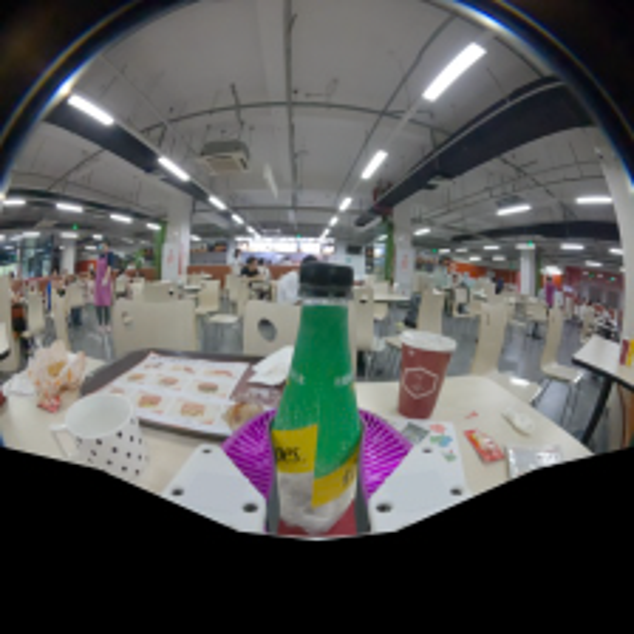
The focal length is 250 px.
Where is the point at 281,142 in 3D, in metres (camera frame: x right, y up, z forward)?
(-0.698, 3.264, 3.797)

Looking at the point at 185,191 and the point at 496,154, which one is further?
the point at 185,191

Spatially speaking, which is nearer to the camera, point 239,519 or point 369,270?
point 239,519

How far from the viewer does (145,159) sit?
8.762 feet

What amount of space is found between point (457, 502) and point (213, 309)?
320.0 centimetres

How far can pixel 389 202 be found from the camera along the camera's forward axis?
18.559ft

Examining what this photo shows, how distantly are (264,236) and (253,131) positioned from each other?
4.192 metres

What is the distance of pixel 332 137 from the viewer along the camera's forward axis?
354.8 centimetres

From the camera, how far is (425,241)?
695.3 cm

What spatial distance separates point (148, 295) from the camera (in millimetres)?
1667

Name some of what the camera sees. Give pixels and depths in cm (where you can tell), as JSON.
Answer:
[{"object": "red cup", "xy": [423, 372], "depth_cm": 32.1}, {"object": "green bottle", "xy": [315, 383]}, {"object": "worktop", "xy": [176, 451], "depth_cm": 22.9}]

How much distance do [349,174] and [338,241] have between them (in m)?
2.937

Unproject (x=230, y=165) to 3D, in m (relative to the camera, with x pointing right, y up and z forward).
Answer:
(-1.525, 2.604, 3.514)

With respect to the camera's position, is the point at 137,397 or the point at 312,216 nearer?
the point at 137,397

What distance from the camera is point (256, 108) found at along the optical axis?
2714 mm

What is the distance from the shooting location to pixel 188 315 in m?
0.681

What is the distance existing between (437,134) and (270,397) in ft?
14.715

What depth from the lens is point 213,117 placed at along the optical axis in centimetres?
273.2
